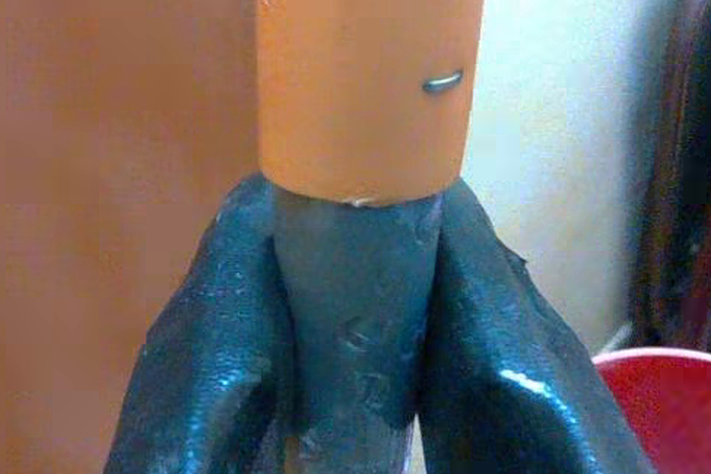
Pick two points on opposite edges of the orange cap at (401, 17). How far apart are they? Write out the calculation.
True size ≈ 2.3 cm
Endpoints: (256, 17), (481, 17)
Size in pixels = 481 - 256 = 225 px
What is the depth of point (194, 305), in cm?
6.6
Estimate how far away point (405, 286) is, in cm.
6.6
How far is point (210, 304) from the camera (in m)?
0.066
